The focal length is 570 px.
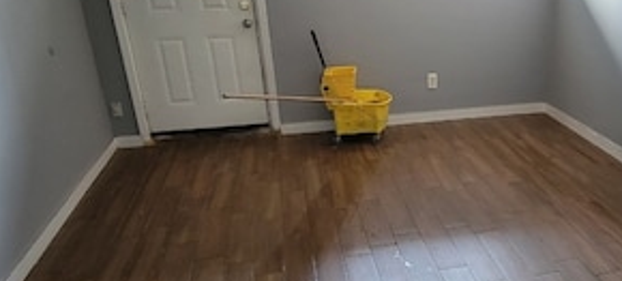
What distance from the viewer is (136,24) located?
13.9 ft

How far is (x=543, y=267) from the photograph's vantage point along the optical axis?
2371mm

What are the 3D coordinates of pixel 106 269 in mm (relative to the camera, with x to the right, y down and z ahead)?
(-871, 586, 2840)

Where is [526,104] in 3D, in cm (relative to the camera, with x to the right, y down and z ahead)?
(180, -31, 449)

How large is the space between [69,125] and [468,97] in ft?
8.87

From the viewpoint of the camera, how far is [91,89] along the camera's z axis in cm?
410

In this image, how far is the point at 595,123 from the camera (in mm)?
3691

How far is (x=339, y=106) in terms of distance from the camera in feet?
13.2

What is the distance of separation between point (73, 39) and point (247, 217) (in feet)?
5.41

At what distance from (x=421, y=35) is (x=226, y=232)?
7.10 feet

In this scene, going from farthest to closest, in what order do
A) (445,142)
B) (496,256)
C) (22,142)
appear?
1. (445,142)
2. (22,142)
3. (496,256)

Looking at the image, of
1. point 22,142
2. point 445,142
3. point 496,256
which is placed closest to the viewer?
point 496,256

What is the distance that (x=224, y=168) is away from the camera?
3903mm

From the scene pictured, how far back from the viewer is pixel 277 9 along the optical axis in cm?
420

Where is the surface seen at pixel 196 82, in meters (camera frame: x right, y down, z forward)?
(-0.75, -0.40, 4.39)

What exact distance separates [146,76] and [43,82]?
954 mm

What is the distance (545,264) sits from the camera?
7.82ft

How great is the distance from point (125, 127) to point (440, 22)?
2.36 meters

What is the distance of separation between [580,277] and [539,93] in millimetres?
2538

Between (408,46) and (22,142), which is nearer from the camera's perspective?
(22,142)

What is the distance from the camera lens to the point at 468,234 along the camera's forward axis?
2.74 meters

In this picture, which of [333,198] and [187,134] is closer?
[333,198]

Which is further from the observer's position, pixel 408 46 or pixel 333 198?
pixel 408 46
